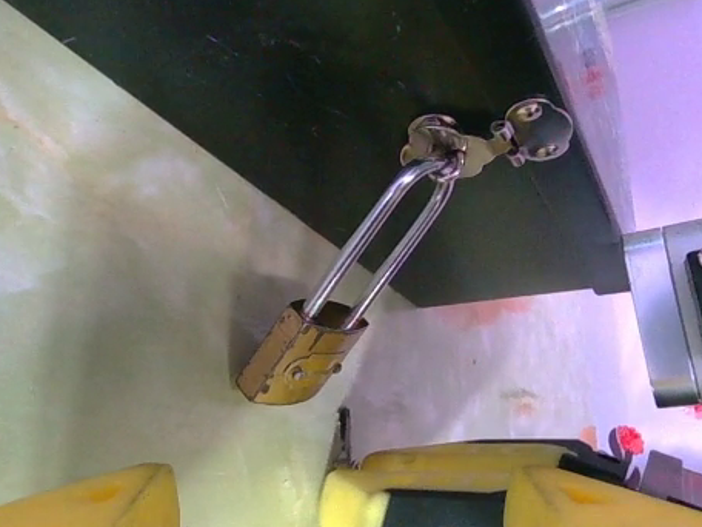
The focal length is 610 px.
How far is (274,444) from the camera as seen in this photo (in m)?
0.162

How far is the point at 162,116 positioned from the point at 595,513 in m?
0.119

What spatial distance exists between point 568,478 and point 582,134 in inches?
3.24

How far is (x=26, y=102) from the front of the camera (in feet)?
0.367

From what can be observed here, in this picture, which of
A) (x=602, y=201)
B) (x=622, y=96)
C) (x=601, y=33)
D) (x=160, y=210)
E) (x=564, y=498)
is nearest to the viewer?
(x=564, y=498)

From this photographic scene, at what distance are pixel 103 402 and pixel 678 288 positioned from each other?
0.412 ft

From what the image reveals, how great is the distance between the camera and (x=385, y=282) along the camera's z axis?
158 millimetres

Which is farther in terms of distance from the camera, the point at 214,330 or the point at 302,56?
the point at 214,330

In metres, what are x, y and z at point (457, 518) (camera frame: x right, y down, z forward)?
(0.023, 0.055, 0.130)

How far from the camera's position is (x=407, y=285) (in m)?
0.234

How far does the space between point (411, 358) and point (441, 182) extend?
0.115 m

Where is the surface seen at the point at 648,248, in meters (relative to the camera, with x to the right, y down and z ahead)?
(0.070, -0.003, 0.144)

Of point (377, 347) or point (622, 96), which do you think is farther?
point (622, 96)

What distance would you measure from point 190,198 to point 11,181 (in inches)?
1.79

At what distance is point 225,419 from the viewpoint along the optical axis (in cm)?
14.6

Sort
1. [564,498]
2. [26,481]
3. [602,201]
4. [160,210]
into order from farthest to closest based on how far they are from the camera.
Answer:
[602,201] > [160,210] > [26,481] > [564,498]

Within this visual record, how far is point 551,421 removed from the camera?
43.8 cm

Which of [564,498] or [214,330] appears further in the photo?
[214,330]

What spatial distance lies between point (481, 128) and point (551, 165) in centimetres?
2.4

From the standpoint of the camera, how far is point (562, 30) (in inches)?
5.14

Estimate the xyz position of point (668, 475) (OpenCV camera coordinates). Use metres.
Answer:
(0.084, 0.056, 0.161)

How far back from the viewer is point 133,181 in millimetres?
132

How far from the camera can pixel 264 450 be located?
0.157 meters
